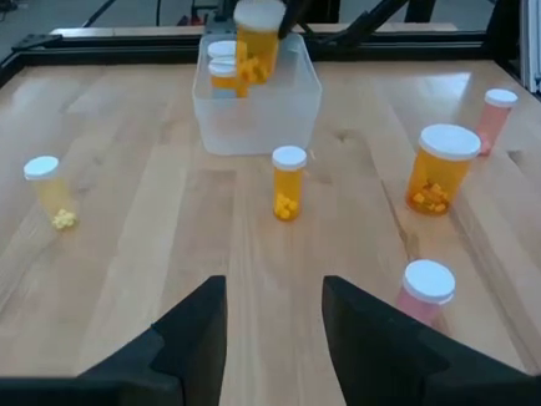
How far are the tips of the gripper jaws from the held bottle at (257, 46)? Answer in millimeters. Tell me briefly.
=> About 310 mm straight-line.
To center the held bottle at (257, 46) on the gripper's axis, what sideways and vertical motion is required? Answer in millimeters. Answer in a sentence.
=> Move the gripper 4 mm right and 84 mm up.
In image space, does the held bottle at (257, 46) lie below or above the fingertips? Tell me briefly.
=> In the picture, the held bottle at (257, 46) is above the fingertips.
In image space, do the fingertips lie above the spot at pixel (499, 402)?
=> Yes.
